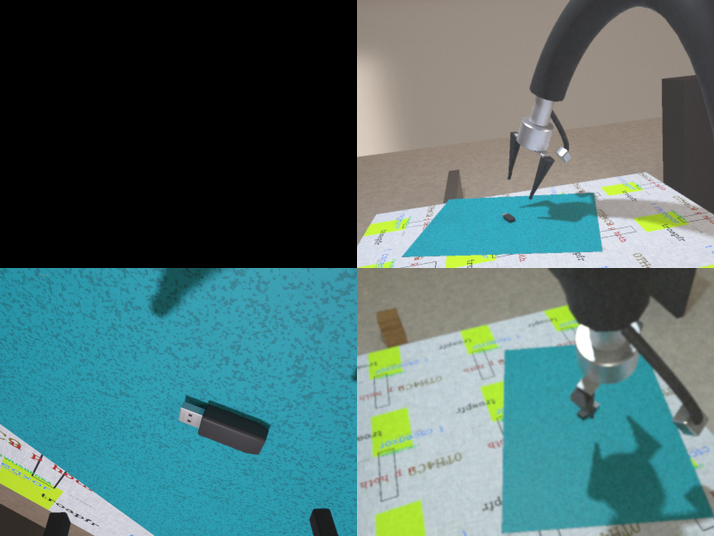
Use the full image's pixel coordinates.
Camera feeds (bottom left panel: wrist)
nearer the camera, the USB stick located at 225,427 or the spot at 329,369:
spot at 329,369
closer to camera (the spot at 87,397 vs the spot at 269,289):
spot at 269,289
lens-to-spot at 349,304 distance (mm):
125
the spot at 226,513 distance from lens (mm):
283
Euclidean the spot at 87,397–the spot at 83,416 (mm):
24
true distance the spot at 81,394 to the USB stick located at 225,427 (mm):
97
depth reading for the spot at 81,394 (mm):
233
